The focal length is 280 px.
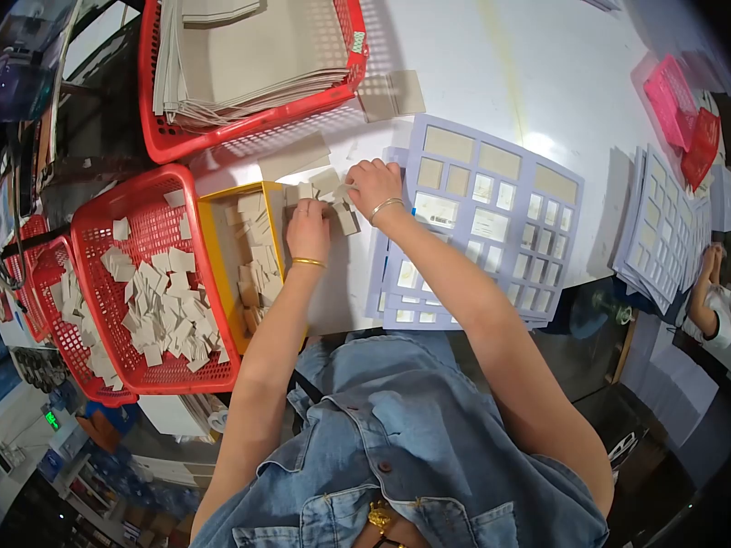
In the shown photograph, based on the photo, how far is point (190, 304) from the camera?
21.19 inches

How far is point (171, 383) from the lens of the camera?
487 mm

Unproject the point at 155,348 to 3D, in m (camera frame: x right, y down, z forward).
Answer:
(-0.511, 0.184, 0.531)

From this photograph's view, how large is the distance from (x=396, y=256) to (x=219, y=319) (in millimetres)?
352

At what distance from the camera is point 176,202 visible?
0.510 m

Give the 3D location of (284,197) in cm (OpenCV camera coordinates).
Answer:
(-15.7, -15.1, 52.3)

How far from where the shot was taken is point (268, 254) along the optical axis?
547 mm

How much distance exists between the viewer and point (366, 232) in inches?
21.64

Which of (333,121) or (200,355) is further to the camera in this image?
(200,355)

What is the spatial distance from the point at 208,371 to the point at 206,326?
102mm

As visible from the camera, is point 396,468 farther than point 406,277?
No

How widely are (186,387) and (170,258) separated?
11.45 inches

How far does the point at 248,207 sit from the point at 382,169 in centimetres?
27.3

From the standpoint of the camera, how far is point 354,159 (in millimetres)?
510

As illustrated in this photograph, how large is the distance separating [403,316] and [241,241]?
1.226 ft

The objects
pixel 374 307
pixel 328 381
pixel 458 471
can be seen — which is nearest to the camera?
pixel 458 471

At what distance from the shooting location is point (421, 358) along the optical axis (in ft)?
1.505

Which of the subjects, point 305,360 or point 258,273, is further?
point 305,360

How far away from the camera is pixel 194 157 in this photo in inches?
19.59

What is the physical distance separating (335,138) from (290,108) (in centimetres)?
18.7

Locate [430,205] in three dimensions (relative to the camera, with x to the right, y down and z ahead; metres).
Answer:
(0.121, -0.126, 0.504)

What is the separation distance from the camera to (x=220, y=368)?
538mm

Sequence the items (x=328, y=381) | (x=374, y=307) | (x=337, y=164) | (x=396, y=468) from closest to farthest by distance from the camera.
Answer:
(x=396, y=468), (x=328, y=381), (x=337, y=164), (x=374, y=307)
